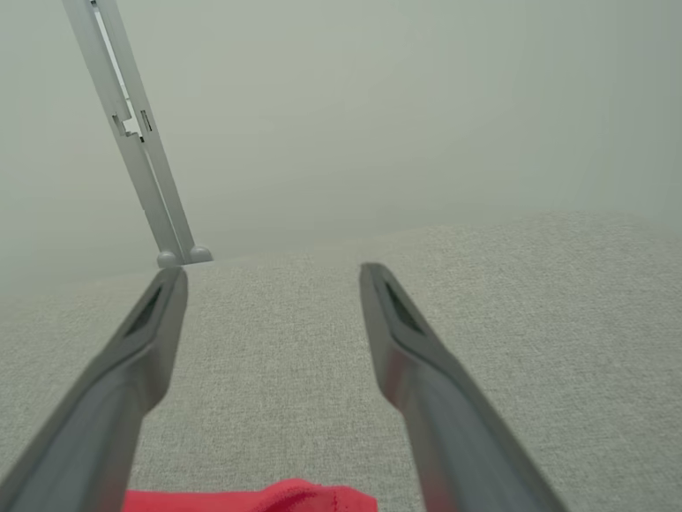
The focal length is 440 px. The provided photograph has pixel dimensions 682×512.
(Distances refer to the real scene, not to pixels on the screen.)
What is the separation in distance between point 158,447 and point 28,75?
2.226 feet

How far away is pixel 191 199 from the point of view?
2.494ft

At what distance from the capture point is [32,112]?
0.653 meters

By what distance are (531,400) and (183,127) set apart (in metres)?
0.632

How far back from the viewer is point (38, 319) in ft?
1.355

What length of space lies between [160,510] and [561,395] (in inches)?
9.31

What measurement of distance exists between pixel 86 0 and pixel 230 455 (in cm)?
68.4

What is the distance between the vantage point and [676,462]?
24.4 cm

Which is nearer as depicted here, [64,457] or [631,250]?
[64,457]

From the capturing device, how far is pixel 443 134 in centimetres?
73.9

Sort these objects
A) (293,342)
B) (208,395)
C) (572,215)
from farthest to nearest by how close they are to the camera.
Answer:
1. (572,215)
2. (293,342)
3. (208,395)

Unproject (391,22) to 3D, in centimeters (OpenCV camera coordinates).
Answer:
(7.3, -34.1, 64.8)

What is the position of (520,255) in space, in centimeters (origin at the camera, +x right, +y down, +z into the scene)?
(15.7, -0.1, 42.3)

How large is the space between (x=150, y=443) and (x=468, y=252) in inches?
12.56

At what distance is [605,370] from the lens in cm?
29.7

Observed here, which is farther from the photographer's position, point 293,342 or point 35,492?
point 293,342

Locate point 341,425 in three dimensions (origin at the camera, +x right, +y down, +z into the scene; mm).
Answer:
(0, 103, 273)

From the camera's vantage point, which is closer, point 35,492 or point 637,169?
point 35,492

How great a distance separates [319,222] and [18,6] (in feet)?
1.975

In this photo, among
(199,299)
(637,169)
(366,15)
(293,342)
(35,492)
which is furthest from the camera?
(637,169)

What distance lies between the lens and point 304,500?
0.601ft

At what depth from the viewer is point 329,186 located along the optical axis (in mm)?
768

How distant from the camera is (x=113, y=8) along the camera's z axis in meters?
0.595
